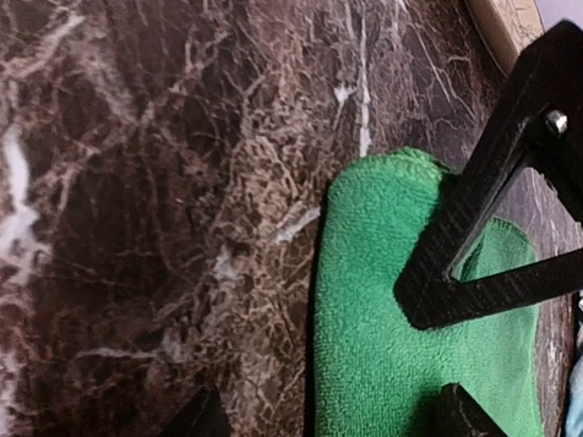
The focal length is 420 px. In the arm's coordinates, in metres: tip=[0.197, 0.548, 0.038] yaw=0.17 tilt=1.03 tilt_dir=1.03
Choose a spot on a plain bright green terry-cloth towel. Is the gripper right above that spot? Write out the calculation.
Plain bright green terry-cloth towel: pixel (382, 370)
Where the gripper would land: (268, 392)
Offset right in the picture ≈ 0.016 m
Offset up in the picture ≈ 0.007 m
Picture right, in the arm's axes = (cos(yaw), sin(yaw)) = (cos(0.17), sin(0.17)) = (0.986, 0.169)
Picture up, in the arm's axes = (-sin(yaw), cos(yaw)) = (-0.169, 0.986)
Move = offset right * picture right + offset up * picture up = 0.016 * (0.986, 0.169) + 0.007 * (-0.169, 0.986) = (0.015, 0.010) m
Target = tip + move = (0.197, 0.548) + (0.015, 0.010) = (0.212, 0.558) m
Distance to move = sqrt(0.015^2 + 0.010^2) = 0.018 m
Lined up (within 0.02 m)? 0.018 < 0.02, so yes
